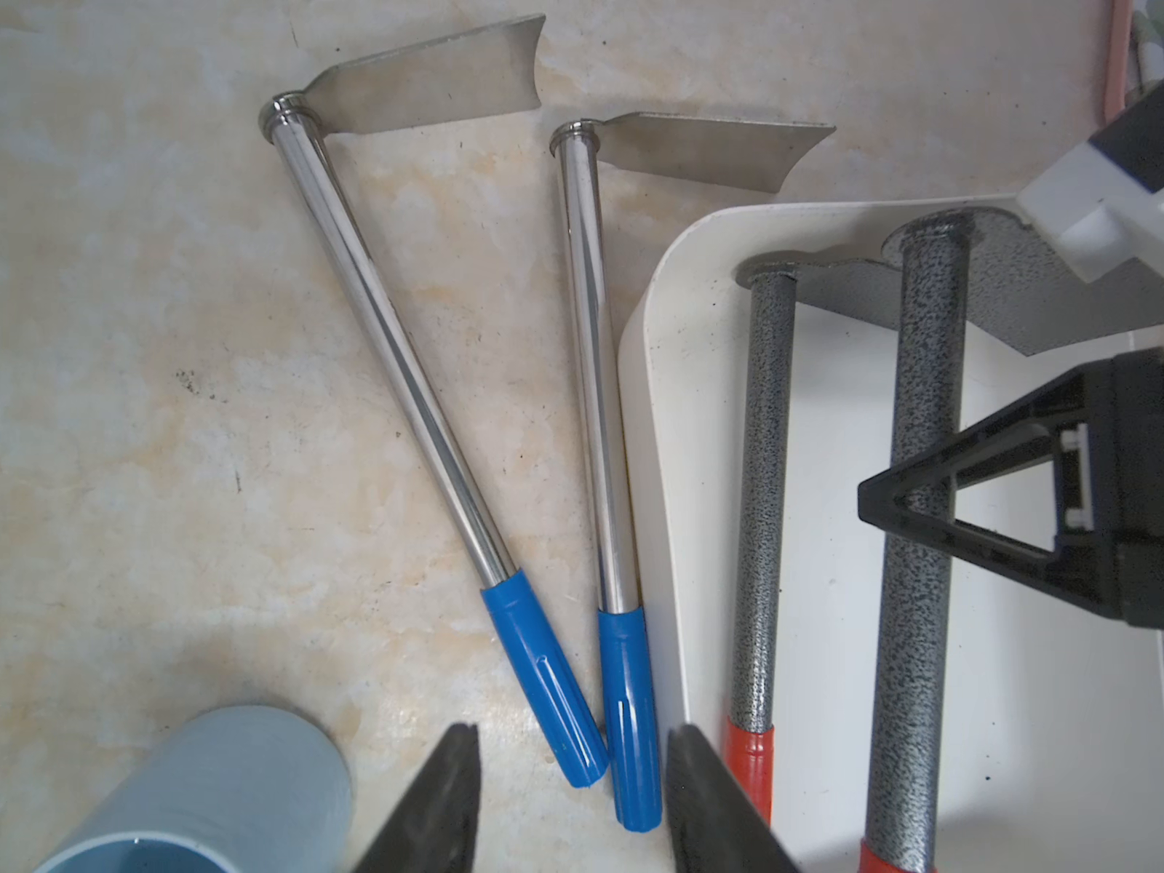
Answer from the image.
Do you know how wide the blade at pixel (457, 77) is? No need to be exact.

0.04m.

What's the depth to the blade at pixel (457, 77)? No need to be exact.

0.24m.

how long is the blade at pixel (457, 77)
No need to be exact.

0.11m.

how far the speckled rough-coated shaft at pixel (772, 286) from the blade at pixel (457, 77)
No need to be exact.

0.18m.

